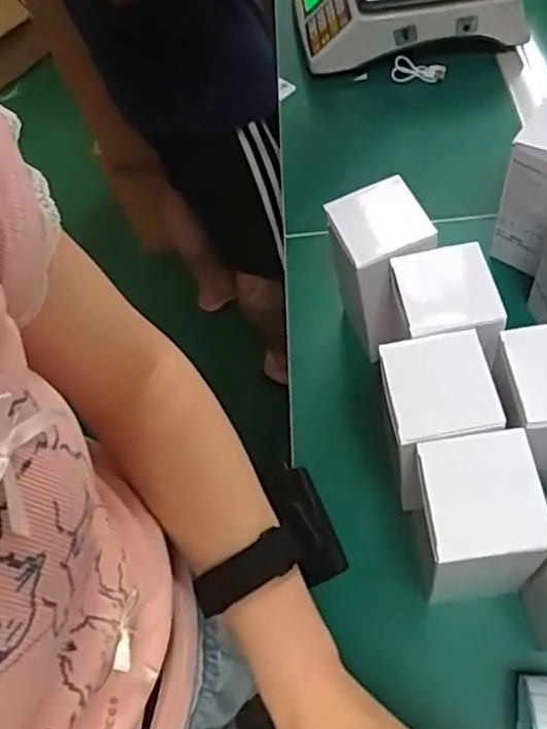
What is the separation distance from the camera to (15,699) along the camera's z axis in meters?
0.244

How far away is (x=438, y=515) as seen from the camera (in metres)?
0.393

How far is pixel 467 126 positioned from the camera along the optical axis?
73.6 cm

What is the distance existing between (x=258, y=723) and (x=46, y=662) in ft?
2.050

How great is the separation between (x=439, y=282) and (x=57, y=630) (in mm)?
329

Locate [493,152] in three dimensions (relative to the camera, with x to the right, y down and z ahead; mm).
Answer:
(255, -245, 701)

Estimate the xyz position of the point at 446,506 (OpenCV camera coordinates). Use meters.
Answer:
(0.105, 0.082, 0.396)

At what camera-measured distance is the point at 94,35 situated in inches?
33.01

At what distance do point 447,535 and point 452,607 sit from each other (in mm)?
172

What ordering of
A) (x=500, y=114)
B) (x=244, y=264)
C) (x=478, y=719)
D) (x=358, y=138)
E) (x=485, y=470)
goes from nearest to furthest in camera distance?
1. (x=485, y=470)
2. (x=478, y=719)
3. (x=500, y=114)
4. (x=358, y=138)
5. (x=244, y=264)

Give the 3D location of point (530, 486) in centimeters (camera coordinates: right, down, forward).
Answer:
(15.7, 7.2, 39.8)

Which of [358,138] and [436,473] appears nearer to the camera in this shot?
[436,473]

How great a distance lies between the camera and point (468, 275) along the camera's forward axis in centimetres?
46.8

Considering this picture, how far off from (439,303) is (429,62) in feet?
1.535

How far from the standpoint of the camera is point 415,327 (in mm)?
457

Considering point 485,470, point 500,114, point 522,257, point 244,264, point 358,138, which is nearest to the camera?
point 485,470

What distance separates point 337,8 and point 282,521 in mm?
662

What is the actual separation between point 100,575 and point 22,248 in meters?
0.165

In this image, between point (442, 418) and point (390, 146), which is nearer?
point (442, 418)

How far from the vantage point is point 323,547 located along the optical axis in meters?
0.425

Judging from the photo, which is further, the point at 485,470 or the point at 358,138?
the point at 358,138

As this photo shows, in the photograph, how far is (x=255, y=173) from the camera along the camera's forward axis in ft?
2.881

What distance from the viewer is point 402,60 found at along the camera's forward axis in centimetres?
77.1
